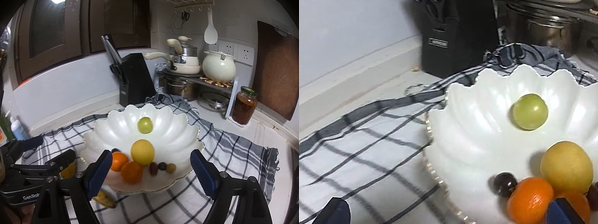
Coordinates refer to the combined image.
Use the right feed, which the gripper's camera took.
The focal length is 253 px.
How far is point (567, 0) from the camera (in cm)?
45.6
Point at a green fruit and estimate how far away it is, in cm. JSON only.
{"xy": [529, 112], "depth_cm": 31.9}
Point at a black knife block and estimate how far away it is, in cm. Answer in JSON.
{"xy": [457, 15], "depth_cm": 39.0}
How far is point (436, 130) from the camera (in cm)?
27.2
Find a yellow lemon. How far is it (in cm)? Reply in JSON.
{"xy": [566, 167], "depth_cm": 22.9}
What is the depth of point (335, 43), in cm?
37.5
